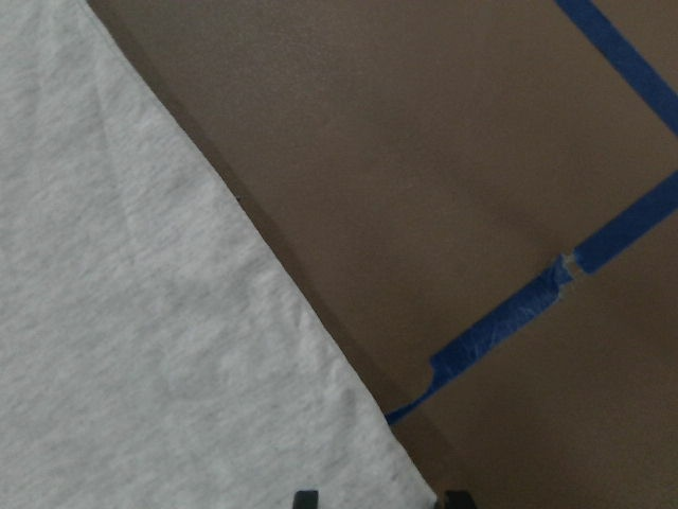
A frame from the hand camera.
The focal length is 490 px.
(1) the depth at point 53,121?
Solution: That's 19.0 cm.
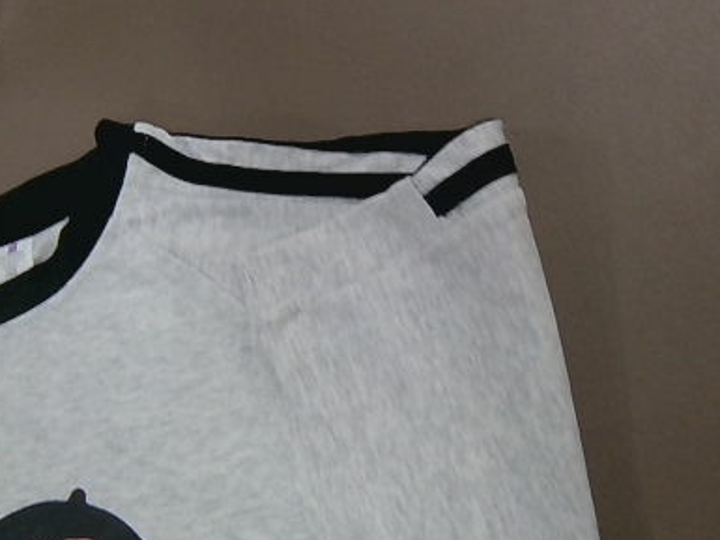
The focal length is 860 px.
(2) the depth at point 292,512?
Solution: That's 35.2 cm.
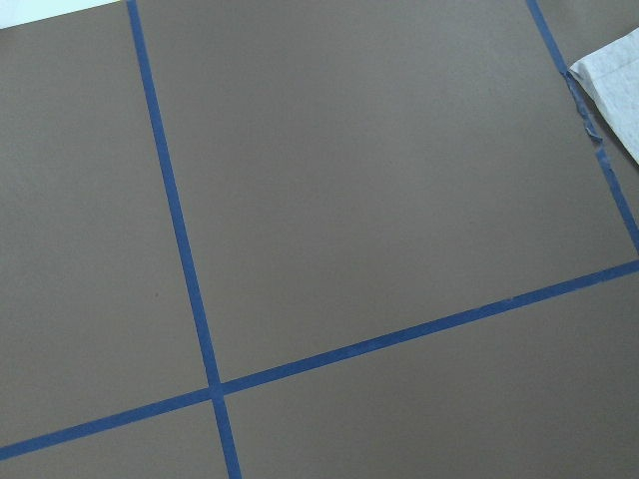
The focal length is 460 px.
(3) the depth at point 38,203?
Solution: That's 43.1 cm.
